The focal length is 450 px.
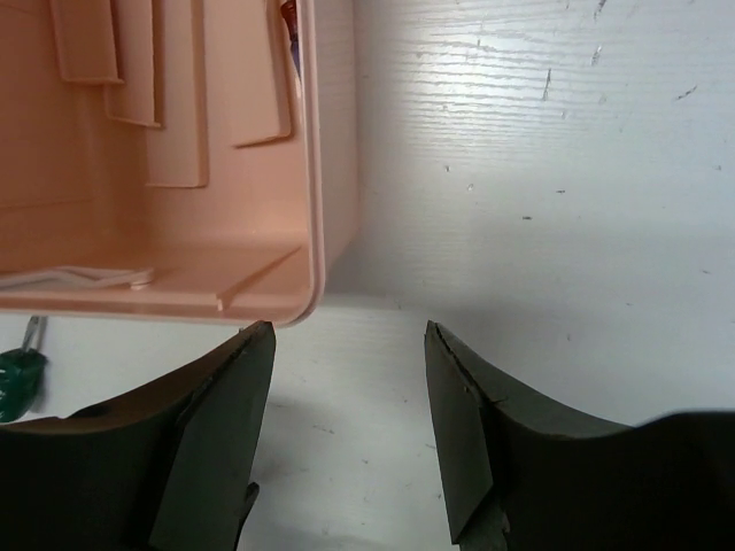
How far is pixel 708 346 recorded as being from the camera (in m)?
0.243

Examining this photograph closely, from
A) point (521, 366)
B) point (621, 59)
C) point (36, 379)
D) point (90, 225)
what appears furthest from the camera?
point (36, 379)

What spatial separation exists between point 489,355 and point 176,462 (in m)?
0.227

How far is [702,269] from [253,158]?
0.260 m

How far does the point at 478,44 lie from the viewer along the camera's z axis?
23.3 centimetres

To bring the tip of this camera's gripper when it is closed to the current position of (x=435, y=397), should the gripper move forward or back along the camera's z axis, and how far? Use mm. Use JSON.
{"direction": "back", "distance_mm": 21}

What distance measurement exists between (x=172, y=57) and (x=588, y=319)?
0.287 m

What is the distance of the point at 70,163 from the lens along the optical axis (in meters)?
0.283

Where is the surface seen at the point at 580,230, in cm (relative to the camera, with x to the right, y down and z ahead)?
(11.6, -2.9, 24.4)

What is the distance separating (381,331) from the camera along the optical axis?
0.287 metres

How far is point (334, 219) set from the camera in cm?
19.6

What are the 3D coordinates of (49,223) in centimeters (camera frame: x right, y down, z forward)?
(-19.4, -3.6, 27.2)

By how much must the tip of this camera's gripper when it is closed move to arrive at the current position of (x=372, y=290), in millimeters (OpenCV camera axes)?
(9, -11, 133)

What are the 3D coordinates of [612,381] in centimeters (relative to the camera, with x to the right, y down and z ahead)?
(14.3, 5.8, 26.0)

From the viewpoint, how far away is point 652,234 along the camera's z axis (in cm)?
23.6

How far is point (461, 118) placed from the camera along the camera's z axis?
9.61 inches

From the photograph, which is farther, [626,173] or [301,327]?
[301,327]

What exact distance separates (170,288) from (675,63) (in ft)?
0.872

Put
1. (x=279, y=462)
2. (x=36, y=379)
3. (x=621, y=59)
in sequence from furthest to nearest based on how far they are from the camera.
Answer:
(x=36, y=379)
(x=279, y=462)
(x=621, y=59)

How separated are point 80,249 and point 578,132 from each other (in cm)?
30.4

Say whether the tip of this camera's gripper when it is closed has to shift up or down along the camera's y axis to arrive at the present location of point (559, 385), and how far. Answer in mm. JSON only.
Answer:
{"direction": "down", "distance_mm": 45}

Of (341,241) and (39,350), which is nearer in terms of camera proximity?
(341,241)

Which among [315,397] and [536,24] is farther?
[315,397]

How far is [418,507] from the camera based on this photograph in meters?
0.315

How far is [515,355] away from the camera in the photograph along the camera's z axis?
27.0 cm

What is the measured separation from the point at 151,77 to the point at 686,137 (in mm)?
294

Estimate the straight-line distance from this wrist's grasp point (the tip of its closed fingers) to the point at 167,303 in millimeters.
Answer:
102
